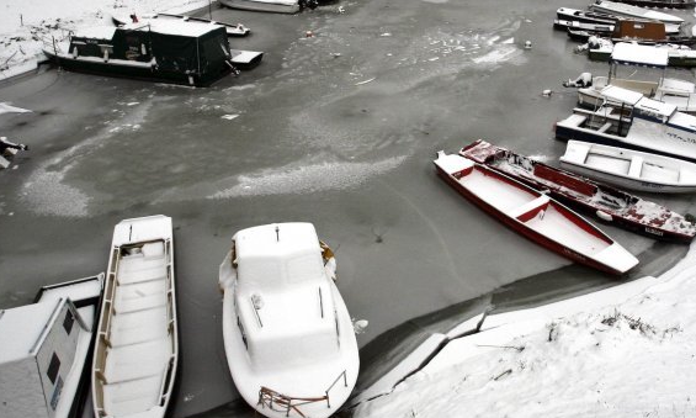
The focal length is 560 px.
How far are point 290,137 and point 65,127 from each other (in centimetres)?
663

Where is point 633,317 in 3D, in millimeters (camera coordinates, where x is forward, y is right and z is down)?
(9202, 4801, 1808)

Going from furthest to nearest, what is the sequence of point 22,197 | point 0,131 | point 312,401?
point 0,131, point 22,197, point 312,401

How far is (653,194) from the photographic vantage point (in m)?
12.9

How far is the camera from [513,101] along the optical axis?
58.6ft

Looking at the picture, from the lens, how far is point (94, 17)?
1002 inches

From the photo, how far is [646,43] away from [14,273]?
23.0 metres

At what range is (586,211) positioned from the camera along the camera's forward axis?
12.4 m

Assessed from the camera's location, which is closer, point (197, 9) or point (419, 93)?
point (419, 93)

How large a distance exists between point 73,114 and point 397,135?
9978 mm

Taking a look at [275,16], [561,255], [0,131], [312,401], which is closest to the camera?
[312,401]

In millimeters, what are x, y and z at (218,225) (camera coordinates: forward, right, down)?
(12569, -2761, 312)

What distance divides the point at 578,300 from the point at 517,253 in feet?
5.46

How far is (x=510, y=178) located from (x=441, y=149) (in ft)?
8.85

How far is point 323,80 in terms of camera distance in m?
19.7

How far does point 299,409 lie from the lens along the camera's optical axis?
25.5 feet

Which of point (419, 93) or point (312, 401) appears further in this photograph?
point (419, 93)

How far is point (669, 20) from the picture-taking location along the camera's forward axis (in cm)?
2473

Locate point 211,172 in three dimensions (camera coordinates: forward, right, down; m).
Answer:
(14.47, -3.39, -0.97)

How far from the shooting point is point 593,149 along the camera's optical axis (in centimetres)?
1401

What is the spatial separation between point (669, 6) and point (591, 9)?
571 cm

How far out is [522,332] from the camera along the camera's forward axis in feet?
31.1

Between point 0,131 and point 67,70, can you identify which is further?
point 67,70
